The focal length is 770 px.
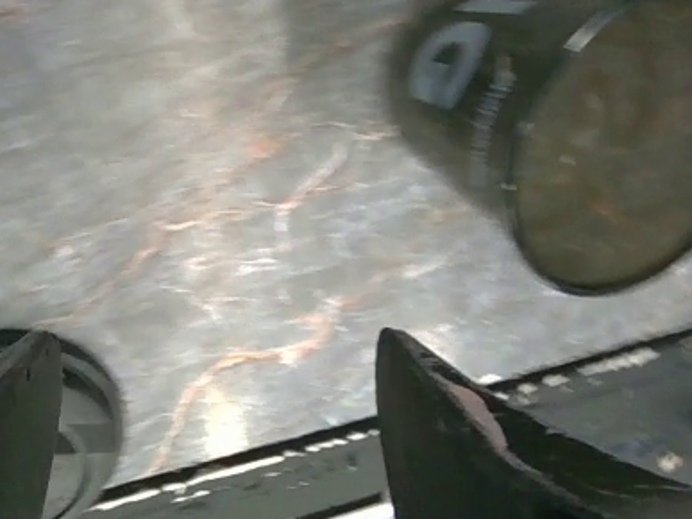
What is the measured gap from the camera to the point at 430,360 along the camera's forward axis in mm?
125

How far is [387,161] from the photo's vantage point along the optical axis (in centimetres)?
30.1

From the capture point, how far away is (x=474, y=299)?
0.352 metres

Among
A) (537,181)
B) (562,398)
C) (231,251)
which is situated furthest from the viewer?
(562,398)

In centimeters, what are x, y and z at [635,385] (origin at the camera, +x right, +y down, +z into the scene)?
(14.7, 6.5, 42.6)

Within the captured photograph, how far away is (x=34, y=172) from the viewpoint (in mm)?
241

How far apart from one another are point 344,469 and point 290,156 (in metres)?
0.158

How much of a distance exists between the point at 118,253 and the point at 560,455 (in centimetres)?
20.4

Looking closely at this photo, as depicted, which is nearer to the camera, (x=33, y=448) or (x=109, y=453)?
(x=33, y=448)

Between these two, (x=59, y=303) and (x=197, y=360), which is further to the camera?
(x=197, y=360)

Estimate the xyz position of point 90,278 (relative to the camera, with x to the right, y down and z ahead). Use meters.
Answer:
(-0.091, 0.007, 0.265)

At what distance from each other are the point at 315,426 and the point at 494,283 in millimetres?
100

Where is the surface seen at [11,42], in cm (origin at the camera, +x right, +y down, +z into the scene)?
(-10.1, -6.6, 22.1)

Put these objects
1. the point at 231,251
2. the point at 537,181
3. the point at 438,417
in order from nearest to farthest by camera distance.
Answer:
the point at 438,417, the point at 537,181, the point at 231,251

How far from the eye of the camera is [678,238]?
0.247 meters

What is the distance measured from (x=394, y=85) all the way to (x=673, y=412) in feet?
0.883

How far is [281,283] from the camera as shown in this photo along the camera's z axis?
303 millimetres

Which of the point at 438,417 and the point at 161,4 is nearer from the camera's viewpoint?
the point at 438,417

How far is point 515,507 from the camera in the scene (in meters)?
0.083

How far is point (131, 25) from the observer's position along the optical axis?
0.236 metres

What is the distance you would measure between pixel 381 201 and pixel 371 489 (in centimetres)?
14.8

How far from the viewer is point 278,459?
341 millimetres

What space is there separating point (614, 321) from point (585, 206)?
18.9 centimetres
